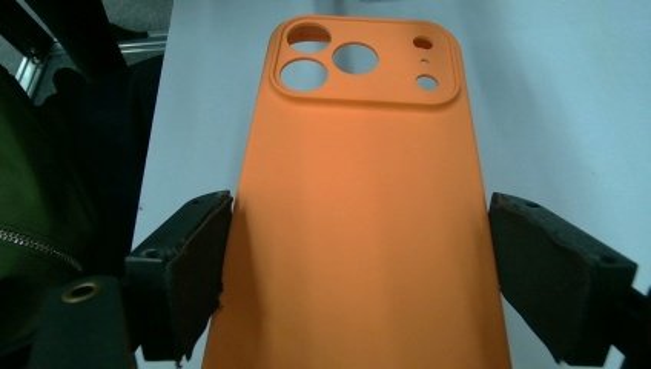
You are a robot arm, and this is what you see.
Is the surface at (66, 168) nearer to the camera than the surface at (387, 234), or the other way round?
surface at (387, 234)
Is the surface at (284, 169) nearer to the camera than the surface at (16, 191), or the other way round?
surface at (284, 169)
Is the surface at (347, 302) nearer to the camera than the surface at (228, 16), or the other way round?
surface at (347, 302)
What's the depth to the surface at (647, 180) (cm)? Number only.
19.1
